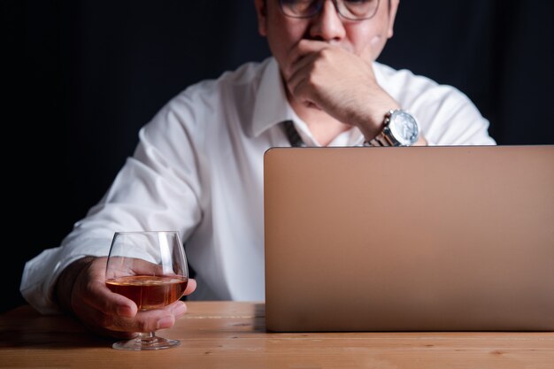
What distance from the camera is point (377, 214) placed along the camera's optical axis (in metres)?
0.86

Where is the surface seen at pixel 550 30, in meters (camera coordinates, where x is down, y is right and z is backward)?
(-0.54, 0.96, -2.33)

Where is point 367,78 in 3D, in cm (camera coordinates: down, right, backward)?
(-25, 22, -157)

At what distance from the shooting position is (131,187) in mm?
1702

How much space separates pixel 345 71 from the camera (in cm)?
158

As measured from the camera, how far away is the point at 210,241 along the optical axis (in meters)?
1.87

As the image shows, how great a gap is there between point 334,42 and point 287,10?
15 centimetres

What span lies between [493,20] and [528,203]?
1680 mm

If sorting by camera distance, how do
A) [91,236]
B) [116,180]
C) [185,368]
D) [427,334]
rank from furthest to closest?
[116,180]
[91,236]
[427,334]
[185,368]

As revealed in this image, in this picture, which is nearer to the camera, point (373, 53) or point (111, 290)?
point (111, 290)

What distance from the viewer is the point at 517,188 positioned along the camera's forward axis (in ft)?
2.86

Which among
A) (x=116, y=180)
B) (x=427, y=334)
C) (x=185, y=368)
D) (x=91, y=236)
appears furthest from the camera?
(x=116, y=180)

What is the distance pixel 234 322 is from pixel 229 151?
0.90 m

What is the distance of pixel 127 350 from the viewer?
2.71 feet

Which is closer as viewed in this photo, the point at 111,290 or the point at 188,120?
the point at 111,290

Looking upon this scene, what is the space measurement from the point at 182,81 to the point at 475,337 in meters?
1.69

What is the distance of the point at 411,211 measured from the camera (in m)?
0.86

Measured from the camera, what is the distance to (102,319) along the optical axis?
0.87m

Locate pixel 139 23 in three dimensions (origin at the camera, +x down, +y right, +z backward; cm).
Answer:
(-56, -48, -232)

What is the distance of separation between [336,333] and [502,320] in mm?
220

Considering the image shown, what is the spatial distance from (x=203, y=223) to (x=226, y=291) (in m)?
0.21

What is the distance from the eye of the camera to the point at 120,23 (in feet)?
7.57
